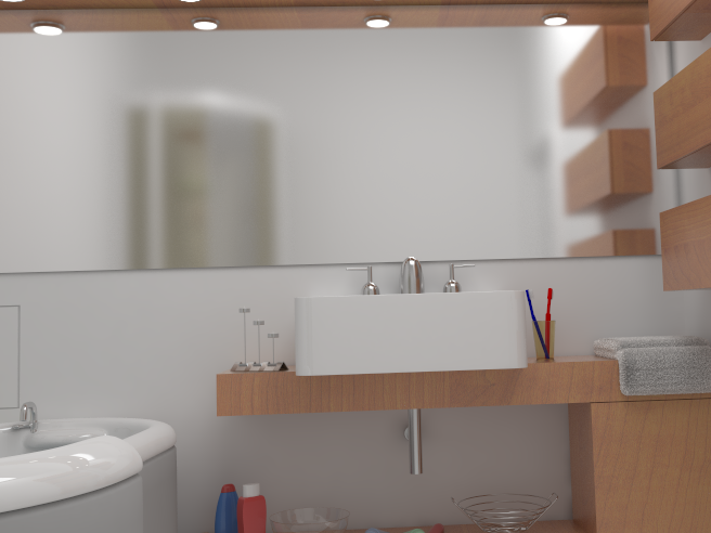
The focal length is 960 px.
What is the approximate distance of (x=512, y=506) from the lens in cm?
320

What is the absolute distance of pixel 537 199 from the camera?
10.6ft

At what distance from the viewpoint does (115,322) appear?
3.25 metres

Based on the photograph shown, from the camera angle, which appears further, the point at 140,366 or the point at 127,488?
the point at 140,366

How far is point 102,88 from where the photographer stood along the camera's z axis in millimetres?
3283

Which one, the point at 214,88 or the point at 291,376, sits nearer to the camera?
the point at 291,376

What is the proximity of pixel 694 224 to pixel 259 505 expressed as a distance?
153 centimetres

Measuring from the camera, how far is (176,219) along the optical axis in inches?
128

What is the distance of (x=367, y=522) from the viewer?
3203 millimetres

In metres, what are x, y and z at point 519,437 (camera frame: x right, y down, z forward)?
(0.55, 0.57, 3.21)

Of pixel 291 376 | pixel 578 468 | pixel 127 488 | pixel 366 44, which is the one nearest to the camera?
pixel 127 488

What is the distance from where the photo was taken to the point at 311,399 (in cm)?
287

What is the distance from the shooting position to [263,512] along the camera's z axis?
2970 millimetres

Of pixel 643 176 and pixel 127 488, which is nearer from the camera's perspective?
pixel 127 488

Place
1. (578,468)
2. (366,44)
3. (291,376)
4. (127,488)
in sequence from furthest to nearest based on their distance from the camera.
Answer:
1. (366,44)
2. (578,468)
3. (291,376)
4. (127,488)

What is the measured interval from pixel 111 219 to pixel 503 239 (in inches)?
51.6

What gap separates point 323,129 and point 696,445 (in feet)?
5.15

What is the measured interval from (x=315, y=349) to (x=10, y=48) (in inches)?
60.8

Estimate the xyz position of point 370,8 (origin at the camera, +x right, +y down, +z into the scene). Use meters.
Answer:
(0.05, -0.89, 3.28)

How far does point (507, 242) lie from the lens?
3.23 m

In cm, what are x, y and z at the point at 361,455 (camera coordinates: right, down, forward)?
(2, 62, 321)

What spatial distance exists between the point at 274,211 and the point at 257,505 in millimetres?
949

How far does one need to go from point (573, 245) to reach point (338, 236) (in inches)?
31.5
